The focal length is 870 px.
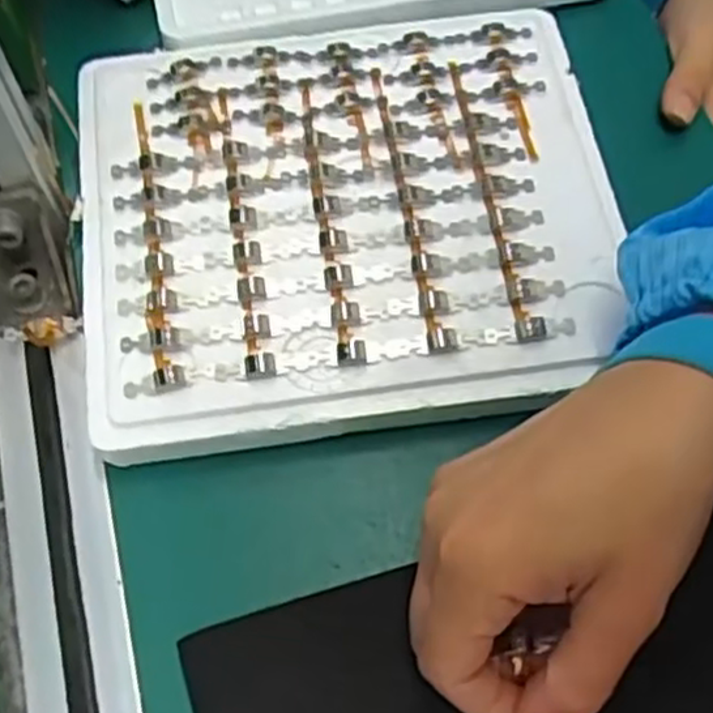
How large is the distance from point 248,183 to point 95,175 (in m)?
0.069

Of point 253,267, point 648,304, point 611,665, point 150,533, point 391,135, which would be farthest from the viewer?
point 391,135

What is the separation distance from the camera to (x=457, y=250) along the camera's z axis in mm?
361

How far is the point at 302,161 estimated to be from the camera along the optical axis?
38.5 centimetres

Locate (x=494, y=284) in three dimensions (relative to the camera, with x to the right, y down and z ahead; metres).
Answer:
(0.054, -0.027, 0.353)

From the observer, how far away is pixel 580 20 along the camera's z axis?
46.5 cm

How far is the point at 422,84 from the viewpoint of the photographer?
0.406 meters

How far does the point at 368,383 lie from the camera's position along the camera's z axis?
1.095 feet

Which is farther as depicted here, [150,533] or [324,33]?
[324,33]

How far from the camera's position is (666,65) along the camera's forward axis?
45.1 centimetres

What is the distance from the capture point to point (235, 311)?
1.143ft

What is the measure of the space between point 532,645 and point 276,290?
17.0 cm

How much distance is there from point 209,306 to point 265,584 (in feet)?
0.369

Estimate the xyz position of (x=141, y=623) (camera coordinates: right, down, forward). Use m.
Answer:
(-0.078, 0.097, 0.305)

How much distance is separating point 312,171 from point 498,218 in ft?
0.260

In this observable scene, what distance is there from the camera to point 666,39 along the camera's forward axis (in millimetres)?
457

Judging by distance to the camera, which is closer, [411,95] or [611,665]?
[611,665]

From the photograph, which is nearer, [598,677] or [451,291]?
[598,677]

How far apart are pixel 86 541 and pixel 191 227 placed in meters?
0.134

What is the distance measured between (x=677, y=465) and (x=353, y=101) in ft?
0.774

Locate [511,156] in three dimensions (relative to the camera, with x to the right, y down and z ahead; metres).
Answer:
(0.066, -0.083, 0.387)

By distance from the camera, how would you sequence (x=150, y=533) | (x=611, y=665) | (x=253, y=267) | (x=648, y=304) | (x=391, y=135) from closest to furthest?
(x=611, y=665)
(x=648, y=304)
(x=150, y=533)
(x=253, y=267)
(x=391, y=135)

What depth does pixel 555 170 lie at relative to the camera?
38.5 centimetres
